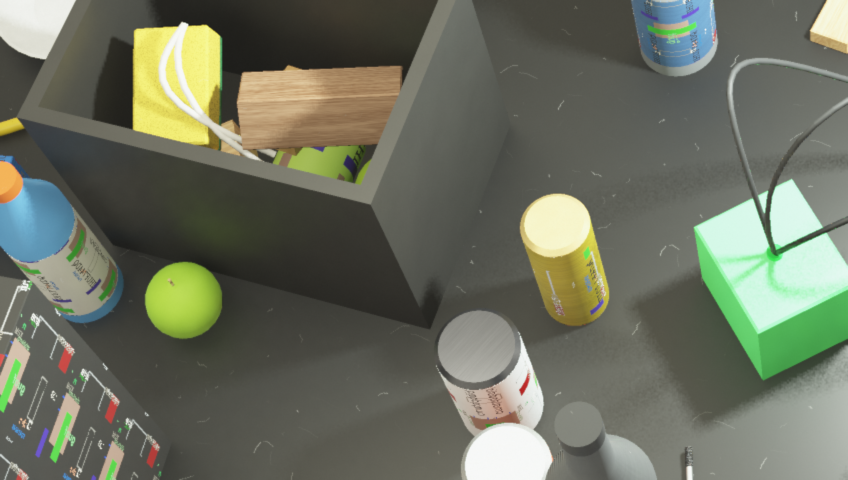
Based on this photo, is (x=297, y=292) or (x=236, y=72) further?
(x=236, y=72)

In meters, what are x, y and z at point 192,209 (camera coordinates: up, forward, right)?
(0.024, 1.524, -0.183)

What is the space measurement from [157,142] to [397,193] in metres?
0.185

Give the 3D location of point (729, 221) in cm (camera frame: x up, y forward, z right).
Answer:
(1.4, 146.3, 23.2)

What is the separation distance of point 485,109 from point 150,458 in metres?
0.391

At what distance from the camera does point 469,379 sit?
141.5cm

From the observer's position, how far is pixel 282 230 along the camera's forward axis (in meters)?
1.494

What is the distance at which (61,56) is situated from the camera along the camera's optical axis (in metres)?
1.500

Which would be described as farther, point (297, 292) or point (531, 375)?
point (297, 292)

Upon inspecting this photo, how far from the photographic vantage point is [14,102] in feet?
5.790

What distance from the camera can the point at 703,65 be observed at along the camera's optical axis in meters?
1.635

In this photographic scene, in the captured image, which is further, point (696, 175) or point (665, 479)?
point (696, 175)

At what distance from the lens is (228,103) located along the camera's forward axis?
67.46 inches

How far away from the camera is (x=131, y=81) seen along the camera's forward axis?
5.282ft

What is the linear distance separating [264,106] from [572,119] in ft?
0.945

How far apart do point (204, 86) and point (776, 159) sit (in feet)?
1.543

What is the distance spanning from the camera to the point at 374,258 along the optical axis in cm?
147.7
